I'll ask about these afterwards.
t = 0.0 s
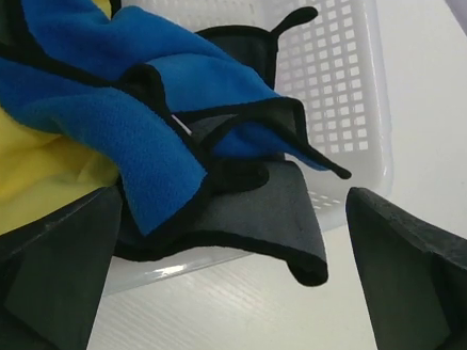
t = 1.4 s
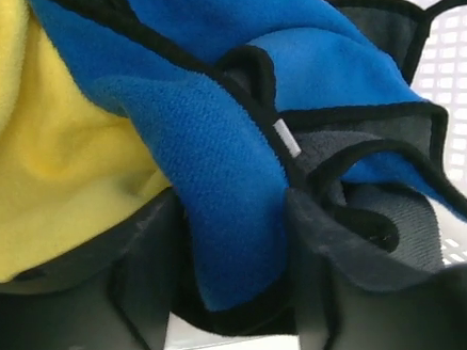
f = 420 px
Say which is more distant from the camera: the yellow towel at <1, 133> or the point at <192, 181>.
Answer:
yellow towel at <1, 133>
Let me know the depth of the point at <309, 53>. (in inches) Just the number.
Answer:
7.9
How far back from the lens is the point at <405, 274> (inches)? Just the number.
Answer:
2.8
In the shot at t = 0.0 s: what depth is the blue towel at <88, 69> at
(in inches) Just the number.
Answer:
10.0
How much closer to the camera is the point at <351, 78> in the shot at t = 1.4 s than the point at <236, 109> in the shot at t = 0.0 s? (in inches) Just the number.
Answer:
1.5
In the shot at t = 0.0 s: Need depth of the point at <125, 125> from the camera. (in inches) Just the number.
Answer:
8.0
